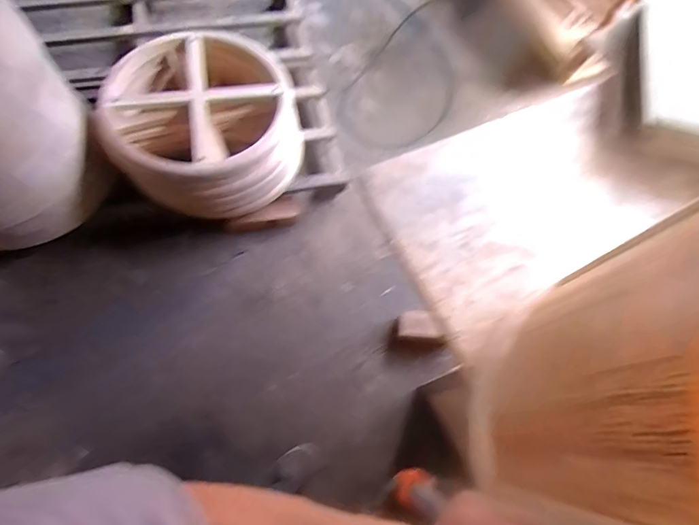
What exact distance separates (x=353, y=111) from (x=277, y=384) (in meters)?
1.311

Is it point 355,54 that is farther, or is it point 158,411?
point 355,54

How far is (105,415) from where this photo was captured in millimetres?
1332

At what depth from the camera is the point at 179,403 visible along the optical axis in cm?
138.1

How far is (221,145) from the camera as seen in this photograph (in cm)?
141.4

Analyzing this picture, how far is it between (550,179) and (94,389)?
1512 millimetres

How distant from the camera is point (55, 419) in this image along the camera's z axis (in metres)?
1.308

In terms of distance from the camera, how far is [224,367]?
4.708 feet

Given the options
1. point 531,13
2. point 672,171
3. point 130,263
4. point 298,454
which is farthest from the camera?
point 531,13

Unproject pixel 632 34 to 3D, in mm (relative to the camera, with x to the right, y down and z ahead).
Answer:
(706, -570, 1000)

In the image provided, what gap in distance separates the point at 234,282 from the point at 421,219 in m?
0.931

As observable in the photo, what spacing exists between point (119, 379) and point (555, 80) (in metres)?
2.253

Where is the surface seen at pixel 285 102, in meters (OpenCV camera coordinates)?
(-0.210, -0.528, 1.320)

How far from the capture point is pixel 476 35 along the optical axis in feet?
6.418

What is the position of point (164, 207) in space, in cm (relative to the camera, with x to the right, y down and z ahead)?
(-67.1, -19.8, 144.8)

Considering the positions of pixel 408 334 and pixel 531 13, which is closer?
pixel 408 334

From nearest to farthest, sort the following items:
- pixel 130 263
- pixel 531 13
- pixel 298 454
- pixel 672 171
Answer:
1. pixel 672 171
2. pixel 298 454
3. pixel 130 263
4. pixel 531 13

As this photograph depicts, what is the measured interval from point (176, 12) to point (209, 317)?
161.4 centimetres

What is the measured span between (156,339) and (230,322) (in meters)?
0.261

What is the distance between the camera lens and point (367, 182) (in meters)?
0.808

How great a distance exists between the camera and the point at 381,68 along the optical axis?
6.651 ft

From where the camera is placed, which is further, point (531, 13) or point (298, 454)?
point (531, 13)

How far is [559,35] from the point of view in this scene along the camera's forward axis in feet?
6.300
